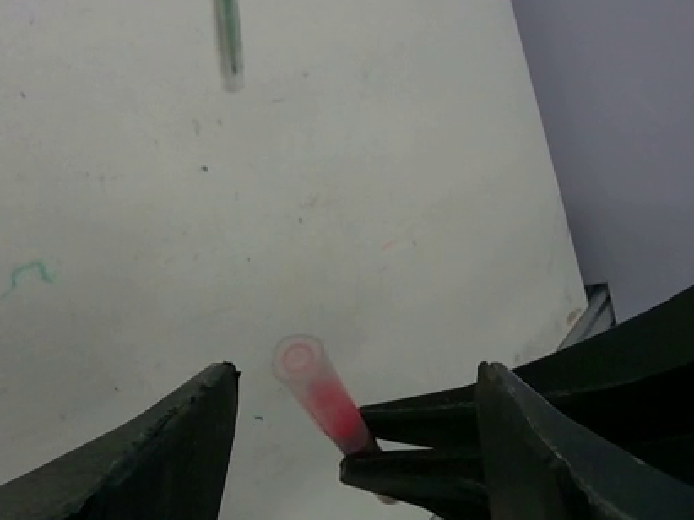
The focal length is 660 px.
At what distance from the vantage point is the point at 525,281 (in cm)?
58.8

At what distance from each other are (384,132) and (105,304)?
23.5cm

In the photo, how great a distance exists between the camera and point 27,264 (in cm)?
24.6

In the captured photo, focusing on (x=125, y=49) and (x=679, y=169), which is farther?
(x=679, y=169)

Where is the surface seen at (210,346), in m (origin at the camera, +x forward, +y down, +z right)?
(0.303, 0.039, -0.061)

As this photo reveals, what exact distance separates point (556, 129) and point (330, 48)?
0.395m

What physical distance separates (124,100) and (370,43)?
0.207 meters

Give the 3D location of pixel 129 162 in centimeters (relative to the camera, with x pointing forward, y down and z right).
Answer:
(28.5, -4.1, -9.1)

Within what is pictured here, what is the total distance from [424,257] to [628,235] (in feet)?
1.181

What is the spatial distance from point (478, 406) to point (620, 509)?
2.90 inches

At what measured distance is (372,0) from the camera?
0.453 m

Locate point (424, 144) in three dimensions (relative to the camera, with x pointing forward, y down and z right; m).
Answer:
(0.483, -0.085, 0.058)

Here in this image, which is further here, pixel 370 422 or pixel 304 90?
pixel 304 90

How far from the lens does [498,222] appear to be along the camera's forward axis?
0.563m

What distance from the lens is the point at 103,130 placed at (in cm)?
27.8

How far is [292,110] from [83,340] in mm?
176

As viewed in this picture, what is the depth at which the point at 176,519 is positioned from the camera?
0.104 metres

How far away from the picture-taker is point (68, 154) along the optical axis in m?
0.264

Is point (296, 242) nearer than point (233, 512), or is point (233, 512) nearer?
point (233, 512)

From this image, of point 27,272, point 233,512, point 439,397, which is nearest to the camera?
point 439,397

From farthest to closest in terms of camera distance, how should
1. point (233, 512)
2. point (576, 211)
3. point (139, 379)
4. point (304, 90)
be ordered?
point (576, 211) → point (304, 90) → point (233, 512) → point (139, 379)

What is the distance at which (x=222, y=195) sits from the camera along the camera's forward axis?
322mm

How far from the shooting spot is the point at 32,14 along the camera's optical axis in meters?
0.261
